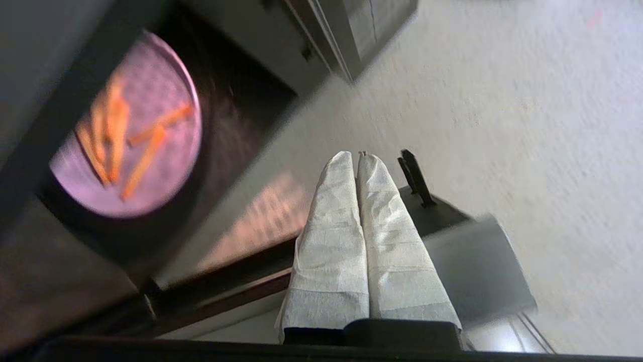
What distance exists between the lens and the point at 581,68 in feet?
1.082

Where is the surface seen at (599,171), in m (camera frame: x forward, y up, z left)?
(0.336, 0.012, -0.288)

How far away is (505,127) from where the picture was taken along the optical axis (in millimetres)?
348

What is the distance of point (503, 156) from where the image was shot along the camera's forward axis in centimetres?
35.0

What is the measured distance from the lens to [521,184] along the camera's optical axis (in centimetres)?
35.0

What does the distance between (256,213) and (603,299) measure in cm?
40.0

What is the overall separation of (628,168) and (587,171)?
3.7cm

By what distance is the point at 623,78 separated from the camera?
32.6cm

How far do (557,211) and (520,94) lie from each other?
0.132 m

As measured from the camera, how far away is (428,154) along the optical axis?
0.368m

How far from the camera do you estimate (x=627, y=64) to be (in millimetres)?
324

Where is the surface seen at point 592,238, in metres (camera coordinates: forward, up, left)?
(0.341, -0.059, -0.285)

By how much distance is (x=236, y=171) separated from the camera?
16.36 inches

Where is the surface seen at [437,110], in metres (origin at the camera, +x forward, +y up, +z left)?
(0.360, 0.079, -0.126)

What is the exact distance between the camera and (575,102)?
1.098 feet

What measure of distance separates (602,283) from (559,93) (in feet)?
0.677

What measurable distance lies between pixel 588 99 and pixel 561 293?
0.207 metres

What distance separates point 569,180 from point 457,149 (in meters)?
0.120
